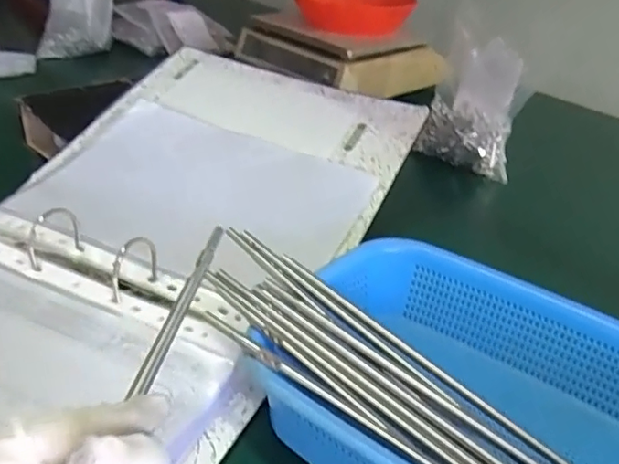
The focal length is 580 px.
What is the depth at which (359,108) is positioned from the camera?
0.689 metres

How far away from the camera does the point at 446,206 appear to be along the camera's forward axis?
2.641ft

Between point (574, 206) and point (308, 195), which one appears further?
point (574, 206)

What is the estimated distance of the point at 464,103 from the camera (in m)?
0.794

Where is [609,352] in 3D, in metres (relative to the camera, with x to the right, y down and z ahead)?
(0.218, 0.087, 0.408)

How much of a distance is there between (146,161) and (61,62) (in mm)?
527

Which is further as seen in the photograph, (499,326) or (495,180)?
(495,180)

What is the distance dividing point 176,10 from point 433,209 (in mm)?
632

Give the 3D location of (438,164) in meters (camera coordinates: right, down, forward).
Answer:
(0.185, -0.096, 0.816)

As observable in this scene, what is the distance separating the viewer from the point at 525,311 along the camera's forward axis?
1.442ft

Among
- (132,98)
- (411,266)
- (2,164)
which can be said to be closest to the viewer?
(411,266)

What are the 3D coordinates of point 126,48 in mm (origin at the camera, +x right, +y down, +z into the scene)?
(-345, -347, 1105)

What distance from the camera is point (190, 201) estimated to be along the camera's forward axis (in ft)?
2.030

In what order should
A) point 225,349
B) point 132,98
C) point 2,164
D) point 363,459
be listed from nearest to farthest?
point 363,459
point 225,349
point 132,98
point 2,164

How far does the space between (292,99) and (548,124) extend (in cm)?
47.8

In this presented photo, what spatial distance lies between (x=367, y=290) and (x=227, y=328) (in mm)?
158

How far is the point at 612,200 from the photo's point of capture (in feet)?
3.159

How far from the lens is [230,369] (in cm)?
41.1

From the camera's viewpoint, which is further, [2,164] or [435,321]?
[2,164]

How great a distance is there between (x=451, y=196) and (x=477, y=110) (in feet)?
0.411

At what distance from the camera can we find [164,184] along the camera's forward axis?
0.616 m

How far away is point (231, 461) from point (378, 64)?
683mm

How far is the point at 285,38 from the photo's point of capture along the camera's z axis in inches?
36.31
